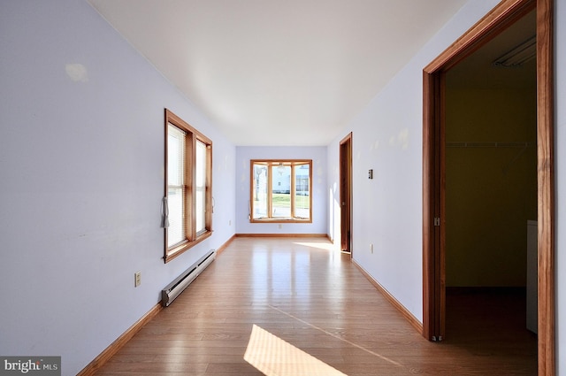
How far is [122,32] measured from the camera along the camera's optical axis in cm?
203

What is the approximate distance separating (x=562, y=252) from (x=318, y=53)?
208 cm

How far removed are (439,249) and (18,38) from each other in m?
3.02

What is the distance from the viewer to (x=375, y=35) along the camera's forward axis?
2.06 metres

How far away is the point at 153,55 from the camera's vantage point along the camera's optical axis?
2.38 m

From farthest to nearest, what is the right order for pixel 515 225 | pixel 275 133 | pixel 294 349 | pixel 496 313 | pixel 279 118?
pixel 275 133 → pixel 279 118 → pixel 515 225 → pixel 496 313 → pixel 294 349

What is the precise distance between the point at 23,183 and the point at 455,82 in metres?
3.91

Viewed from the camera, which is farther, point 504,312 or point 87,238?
point 504,312

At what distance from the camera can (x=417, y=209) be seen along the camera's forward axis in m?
2.32

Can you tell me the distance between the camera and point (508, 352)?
6.63 feet

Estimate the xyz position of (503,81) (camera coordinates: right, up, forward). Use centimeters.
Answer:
(254, 122, 302)

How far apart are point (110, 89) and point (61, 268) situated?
1.29 metres

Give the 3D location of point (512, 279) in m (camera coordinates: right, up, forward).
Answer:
(2.81, -1.11, 3.21)

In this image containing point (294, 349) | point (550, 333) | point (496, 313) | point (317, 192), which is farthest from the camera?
point (317, 192)

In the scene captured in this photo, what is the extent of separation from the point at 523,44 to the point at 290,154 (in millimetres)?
5314

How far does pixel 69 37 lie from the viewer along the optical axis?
159 centimetres

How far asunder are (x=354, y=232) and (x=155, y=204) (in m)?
3.21

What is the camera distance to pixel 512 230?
3211 millimetres

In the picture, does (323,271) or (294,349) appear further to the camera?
(323,271)

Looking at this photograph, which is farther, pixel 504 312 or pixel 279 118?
pixel 279 118

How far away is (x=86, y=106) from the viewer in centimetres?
172

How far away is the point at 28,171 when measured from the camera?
1.34 meters

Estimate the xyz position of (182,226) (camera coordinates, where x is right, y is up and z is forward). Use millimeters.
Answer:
(-1391, -539, 3639)
